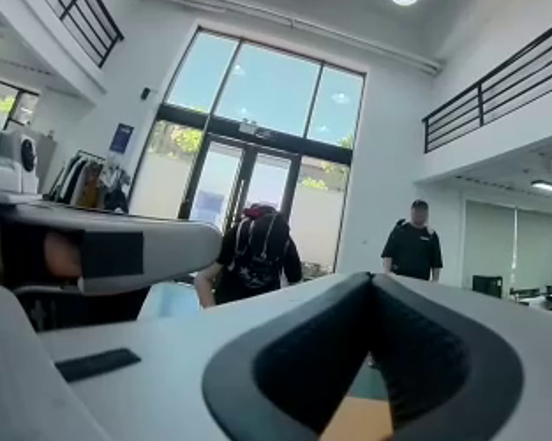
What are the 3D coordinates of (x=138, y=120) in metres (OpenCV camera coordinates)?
(-2.228, -1.399, 4.097)

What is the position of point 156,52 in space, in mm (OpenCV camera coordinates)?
(-2233, -2625, 4088)

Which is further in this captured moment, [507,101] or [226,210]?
[226,210]

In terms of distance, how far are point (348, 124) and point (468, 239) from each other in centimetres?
304.4

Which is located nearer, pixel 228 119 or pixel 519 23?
pixel 519 23

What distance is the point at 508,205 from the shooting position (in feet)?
13.157

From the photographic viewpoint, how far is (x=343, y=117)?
4.275m

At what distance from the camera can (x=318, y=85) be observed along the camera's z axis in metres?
4.282

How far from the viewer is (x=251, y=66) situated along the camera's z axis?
4.344 meters

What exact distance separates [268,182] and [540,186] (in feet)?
13.433

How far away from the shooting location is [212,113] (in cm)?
430.9

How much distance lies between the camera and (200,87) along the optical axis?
4348 millimetres

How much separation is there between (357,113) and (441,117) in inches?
59.26

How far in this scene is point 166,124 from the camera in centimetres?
436.7

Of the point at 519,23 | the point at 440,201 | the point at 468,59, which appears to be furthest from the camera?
the point at 440,201

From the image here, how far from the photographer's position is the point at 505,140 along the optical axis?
195.6 centimetres

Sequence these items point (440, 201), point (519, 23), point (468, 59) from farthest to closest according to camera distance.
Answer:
point (440, 201) > point (468, 59) > point (519, 23)

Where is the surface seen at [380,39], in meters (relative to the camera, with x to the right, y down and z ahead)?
(1.698, -3.234, 3.809)

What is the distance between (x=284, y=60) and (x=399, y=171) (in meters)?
2.885

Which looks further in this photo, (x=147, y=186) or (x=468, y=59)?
(x=147, y=186)

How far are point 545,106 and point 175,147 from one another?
4.968 metres

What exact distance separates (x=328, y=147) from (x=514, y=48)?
3.170 meters

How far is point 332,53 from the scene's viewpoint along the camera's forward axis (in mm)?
4031
